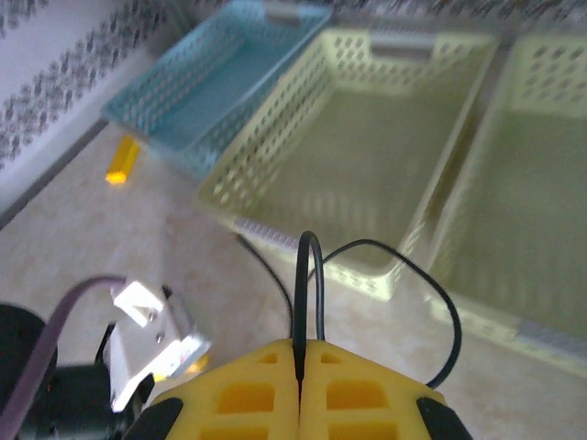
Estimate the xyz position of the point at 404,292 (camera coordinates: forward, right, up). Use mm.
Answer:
(330, 101, -63)

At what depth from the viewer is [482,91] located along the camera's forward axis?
1.142 feet

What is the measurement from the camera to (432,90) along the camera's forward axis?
436mm

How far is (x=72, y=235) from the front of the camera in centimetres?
50.3

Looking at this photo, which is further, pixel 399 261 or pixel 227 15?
pixel 227 15

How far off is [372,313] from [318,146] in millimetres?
226

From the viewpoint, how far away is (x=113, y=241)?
0.474m

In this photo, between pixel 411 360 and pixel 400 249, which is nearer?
pixel 400 249

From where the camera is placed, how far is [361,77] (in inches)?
18.80

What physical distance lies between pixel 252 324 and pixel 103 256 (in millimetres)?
239

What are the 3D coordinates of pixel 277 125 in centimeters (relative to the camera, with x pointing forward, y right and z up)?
(43.0, -1.9, 11.8)

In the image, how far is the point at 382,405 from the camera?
65mm

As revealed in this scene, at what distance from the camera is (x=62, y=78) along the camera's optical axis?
2.025 ft

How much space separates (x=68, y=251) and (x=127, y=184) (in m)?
0.122

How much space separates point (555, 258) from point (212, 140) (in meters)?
0.362

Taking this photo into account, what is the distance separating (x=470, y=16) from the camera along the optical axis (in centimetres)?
46.9

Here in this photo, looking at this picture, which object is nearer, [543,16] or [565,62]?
[565,62]
